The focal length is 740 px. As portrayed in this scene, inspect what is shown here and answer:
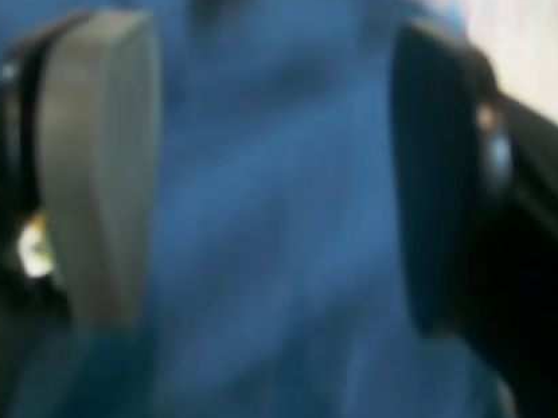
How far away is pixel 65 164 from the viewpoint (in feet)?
0.280

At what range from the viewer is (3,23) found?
0.248m

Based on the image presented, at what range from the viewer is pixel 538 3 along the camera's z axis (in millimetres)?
413

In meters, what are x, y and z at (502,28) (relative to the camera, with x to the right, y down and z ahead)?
(0.121, -0.098, 0.393)

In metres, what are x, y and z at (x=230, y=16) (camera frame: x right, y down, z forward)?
(-0.021, -0.083, 0.310)

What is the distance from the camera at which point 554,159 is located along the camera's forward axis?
8.2 centimetres

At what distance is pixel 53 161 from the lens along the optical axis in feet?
0.278

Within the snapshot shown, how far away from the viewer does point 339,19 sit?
1.082ft

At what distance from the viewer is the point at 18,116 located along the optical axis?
86mm

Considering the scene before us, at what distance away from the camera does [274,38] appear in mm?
310

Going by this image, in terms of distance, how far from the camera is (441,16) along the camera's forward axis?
374 mm

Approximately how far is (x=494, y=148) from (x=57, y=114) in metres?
0.050

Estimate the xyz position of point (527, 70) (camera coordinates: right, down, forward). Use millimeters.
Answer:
(133, -75, 391)
